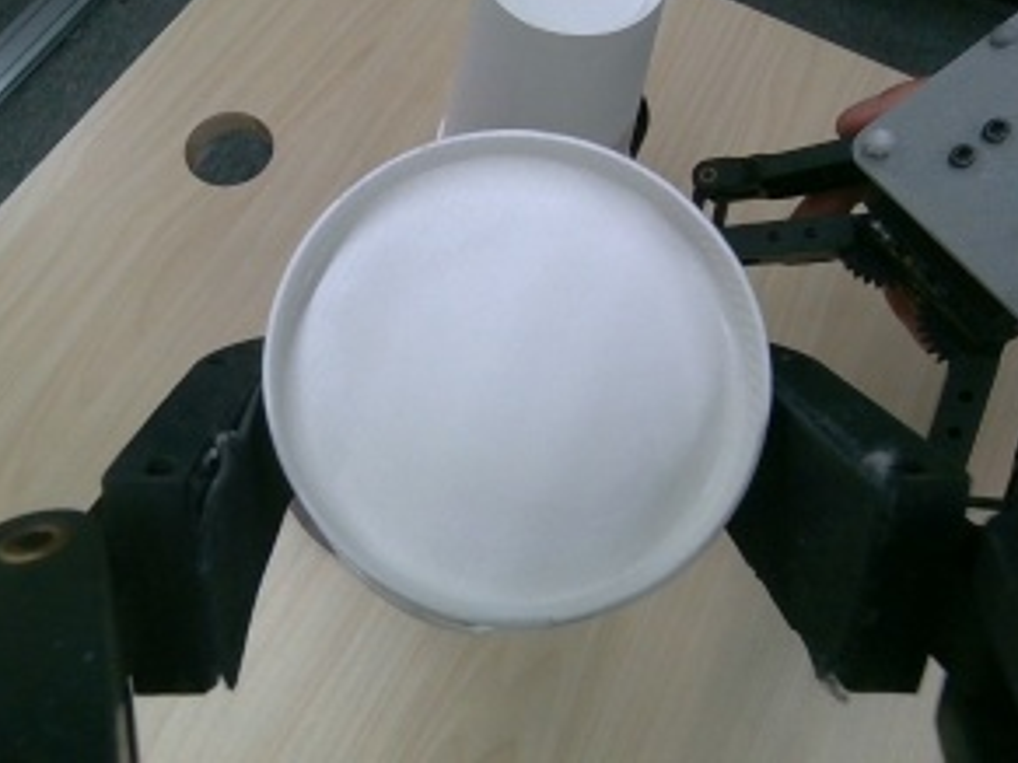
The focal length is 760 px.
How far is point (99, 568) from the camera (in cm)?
6.3
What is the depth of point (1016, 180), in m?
0.147
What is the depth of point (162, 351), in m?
0.384
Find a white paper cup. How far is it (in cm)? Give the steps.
Pixel: (515, 379)
Edge pixels: (264, 379), (767, 379)
Size in pixels = 767 − 264 = 503 px
Physical size ≈ 5.4 cm
Depth = focal length × physical size ÷ size in pixels = 760 × 5.4 ÷ 503 = 8.2 cm
